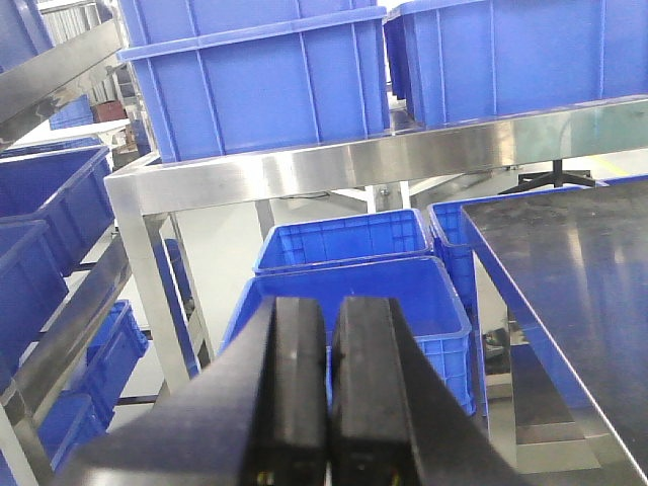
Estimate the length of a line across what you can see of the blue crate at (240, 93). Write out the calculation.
Physical size ≈ 31.6 cm
Edge pixels: (148, 109), (383, 69)
Size in pixels = √((383 − 148)² + (109 − 69)²) = 238 px
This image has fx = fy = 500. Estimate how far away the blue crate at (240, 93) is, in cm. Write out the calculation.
Depth = focal length × physical size ÷ size in pixels = 500 × 31.6 ÷ 238 = 66.4 cm
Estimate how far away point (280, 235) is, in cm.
141.2
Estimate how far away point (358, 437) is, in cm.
7.4
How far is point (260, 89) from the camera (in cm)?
65.3
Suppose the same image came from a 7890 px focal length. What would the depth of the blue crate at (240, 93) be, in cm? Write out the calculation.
Depth = focal length × physical size ÷ size in pixels = 7890 × 31.6 ÷ 238 = 1047.6 cm
